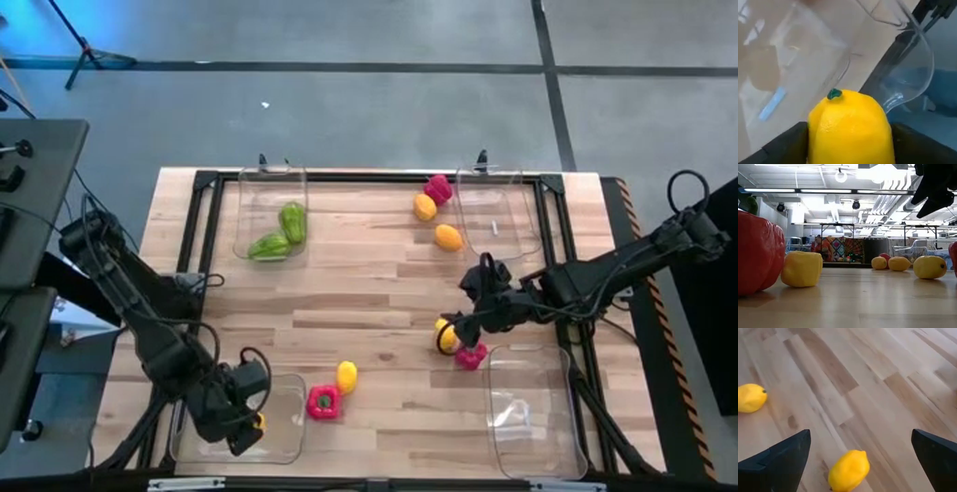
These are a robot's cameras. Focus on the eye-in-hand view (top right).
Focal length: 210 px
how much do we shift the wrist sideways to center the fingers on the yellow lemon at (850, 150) left 0.3 cm
